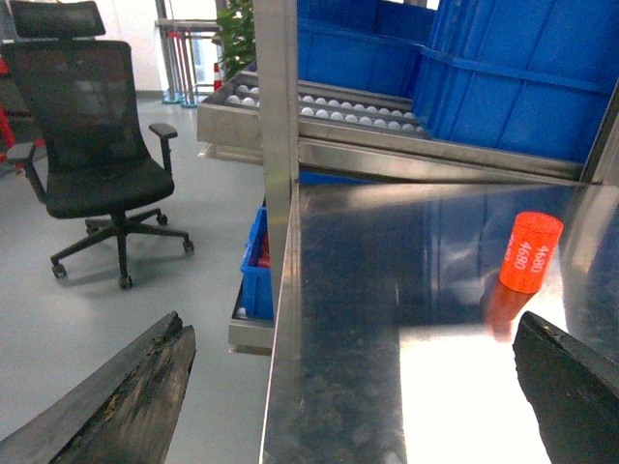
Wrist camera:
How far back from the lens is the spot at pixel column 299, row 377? 0.341 meters
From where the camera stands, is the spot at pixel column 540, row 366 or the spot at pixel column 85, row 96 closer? the spot at pixel column 540, row 366
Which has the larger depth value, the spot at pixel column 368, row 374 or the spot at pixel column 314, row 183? the spot at pixel column 314, row 183
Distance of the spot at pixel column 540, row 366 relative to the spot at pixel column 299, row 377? 0.277 meters
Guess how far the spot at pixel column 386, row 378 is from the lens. 0.342 meters
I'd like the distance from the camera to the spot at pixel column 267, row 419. 0.303 meters
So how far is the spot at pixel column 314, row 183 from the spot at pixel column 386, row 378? 0.516 meters
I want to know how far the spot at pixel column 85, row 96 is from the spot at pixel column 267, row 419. 1.920 meters
